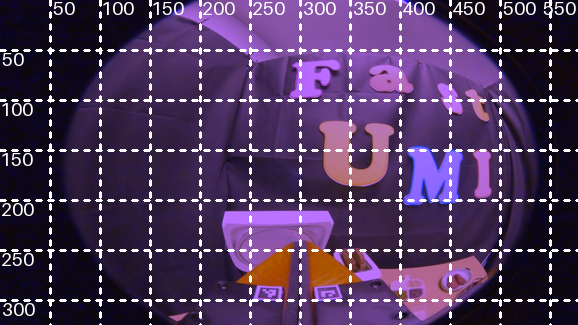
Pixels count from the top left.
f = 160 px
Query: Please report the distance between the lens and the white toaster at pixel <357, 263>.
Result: It's roughly 395mm from the lens.
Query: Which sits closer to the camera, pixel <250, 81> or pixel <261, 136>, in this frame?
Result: Pixel <261, 136>, I think.
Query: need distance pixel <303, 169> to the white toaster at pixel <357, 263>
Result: 540mm
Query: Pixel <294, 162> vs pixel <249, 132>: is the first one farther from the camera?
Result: nope
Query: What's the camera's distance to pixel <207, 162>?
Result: 776mm.
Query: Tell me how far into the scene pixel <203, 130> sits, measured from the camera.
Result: About 754mm.
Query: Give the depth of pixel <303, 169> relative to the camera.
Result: Depth: 771mm.
